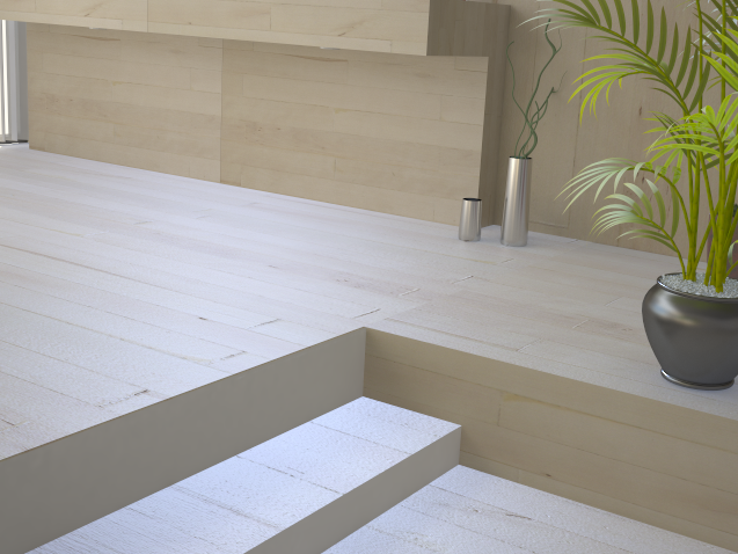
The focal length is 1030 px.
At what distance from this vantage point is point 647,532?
2.03 m

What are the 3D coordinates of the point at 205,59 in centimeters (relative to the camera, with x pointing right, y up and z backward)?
(-66, 88, -417)

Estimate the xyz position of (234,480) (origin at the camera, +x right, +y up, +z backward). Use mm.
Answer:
(-254, -386, -1976)

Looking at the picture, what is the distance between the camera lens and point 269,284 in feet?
8.94

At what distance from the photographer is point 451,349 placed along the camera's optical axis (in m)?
2.27

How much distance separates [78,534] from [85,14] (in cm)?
269

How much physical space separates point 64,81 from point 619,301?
299cm

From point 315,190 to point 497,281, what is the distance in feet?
4.17

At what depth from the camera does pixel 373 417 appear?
2.31 m

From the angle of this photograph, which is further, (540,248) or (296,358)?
(540,248)

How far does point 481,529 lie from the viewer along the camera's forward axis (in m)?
2.02

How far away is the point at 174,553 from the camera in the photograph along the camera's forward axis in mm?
1706

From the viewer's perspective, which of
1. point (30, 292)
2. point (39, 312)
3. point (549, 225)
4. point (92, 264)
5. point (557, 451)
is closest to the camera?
point (557, 451)

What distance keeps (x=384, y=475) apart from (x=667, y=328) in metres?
0.64

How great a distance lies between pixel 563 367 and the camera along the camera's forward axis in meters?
2.17

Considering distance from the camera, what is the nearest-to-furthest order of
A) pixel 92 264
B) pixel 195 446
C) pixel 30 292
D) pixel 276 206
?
1. pixel 195 446
2. pixel 30 292
3. pixel 92 264
4. pixel 276 206

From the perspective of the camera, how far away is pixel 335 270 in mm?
2906

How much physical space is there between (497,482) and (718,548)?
0.48 m

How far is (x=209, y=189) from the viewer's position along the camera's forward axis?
4093mm

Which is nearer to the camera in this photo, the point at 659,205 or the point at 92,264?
the point at 659,205

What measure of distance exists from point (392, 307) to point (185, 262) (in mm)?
679

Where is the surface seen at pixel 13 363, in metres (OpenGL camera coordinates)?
(-0.69, -0.17, -2.05)

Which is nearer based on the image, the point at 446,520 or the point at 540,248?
the point at 446,520
